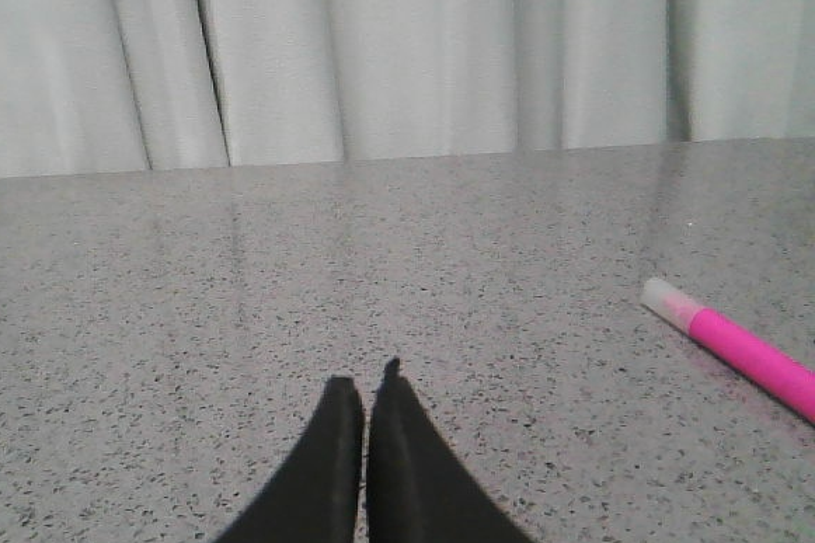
[INFO] left or right from the fingertips to the pen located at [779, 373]: Right
[INFO] the pen along-axis distance ahead of gripper: 13 cm
